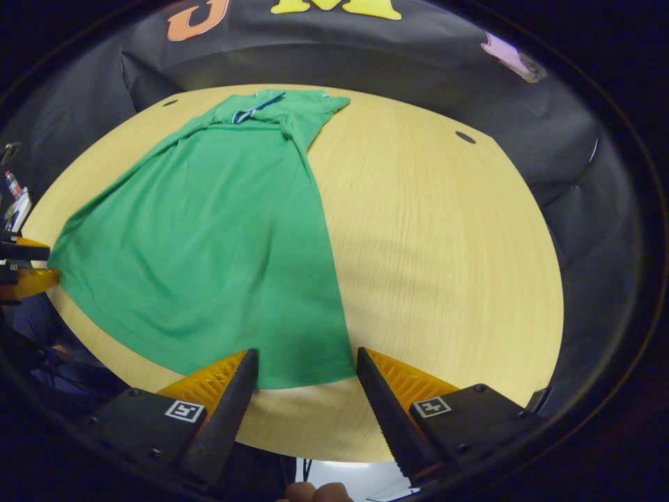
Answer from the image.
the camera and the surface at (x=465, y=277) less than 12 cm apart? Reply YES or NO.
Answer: NO
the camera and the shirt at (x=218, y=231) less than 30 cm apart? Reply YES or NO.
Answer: YES
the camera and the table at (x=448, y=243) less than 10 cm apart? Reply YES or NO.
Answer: NO
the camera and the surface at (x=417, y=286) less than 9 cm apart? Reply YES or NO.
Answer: NO
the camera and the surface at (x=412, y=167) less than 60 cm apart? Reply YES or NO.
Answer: YES
